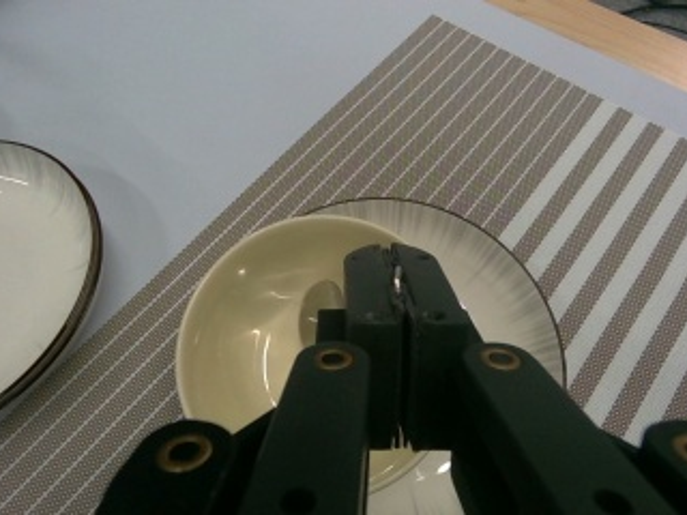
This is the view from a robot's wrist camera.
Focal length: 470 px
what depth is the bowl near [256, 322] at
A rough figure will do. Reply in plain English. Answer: In camera coordinates, the bowl near [256, 322] has a depth of 0.25 m.
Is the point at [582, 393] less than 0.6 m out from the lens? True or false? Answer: true
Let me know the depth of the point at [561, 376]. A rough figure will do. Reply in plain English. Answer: From the lens, the point at [561, 376] is about 0.22 m away.
